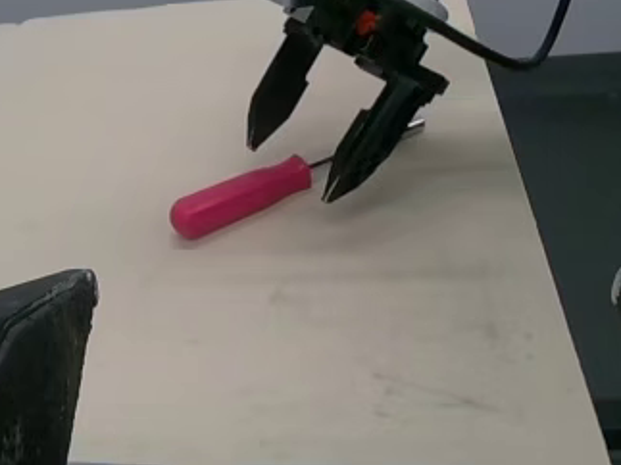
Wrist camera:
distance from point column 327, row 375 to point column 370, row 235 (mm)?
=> 94 mm
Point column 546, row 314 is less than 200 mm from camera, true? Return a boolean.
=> False
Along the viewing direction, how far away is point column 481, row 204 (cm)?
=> 42.2 cm
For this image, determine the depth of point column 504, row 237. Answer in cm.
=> 40.3 cm
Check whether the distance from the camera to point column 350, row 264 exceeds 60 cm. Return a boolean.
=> False
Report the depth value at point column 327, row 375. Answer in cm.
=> 34.7 cm
